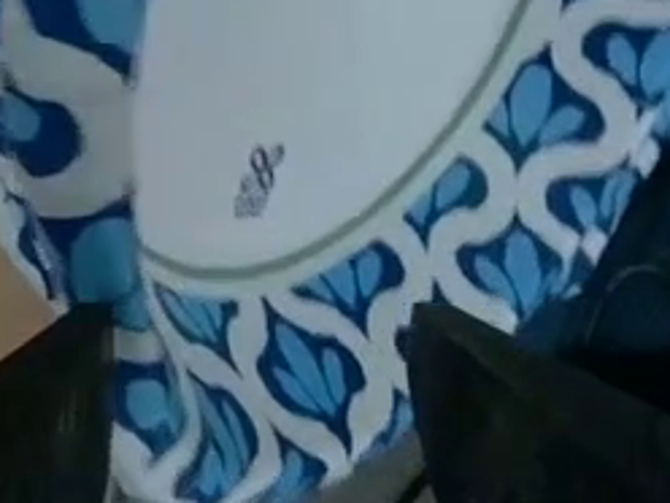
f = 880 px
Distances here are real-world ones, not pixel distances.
Compute the norm of the vector from the spot at (622,358) to the spot at (493,12). No need to be exact. Answer: 57 cm
Compute the norm of the vector from the spot at (547,52) to the spot at (601,147). No need to be exact. Answer: 3 cm
Compute the norm of the vector from the spot at (60,442) to the spot at (336,233). No need to be exact. Answer: 14 cm
Compute the depth of the spot at (547,52) in camera coordinates. No need to be exact. Answer: 23 cm
